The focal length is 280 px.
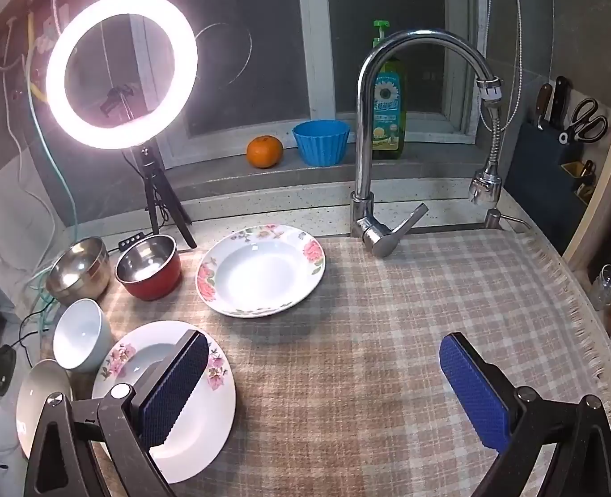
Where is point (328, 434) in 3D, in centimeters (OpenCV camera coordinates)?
(2.0, 18.3, 22.6)

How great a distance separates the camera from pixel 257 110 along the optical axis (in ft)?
1.87

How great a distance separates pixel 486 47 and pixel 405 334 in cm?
66.7

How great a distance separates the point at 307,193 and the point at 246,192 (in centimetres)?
12.6

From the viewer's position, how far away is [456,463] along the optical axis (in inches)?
6.93

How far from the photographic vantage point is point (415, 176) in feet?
1.72

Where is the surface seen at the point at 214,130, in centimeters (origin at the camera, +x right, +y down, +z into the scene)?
(-22.2, -28.2, 59.2)

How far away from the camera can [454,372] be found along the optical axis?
0.279 feet

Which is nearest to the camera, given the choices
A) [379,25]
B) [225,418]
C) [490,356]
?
[225,418]

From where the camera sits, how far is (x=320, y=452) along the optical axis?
213 millimetres

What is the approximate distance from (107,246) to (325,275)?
1.953ft

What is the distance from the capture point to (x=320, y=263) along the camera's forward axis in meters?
0.36

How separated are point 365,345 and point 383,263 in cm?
13.2

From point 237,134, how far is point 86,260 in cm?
43.2

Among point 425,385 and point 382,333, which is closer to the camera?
point 425,385

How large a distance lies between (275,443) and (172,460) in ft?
0.39

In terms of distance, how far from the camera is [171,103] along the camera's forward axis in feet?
1.12

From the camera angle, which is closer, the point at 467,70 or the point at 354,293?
the point at 354,293

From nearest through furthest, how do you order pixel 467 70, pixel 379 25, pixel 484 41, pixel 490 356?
pixel 490 356, pixel 379 25, pixel 484 41, pixel 467 70

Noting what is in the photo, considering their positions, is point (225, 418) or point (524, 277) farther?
point (524, 277)

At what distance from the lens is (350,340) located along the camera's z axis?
30.3cm

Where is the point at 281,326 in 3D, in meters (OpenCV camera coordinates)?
(-0.030, 0.095, 0.329)

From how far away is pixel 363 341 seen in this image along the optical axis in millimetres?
300
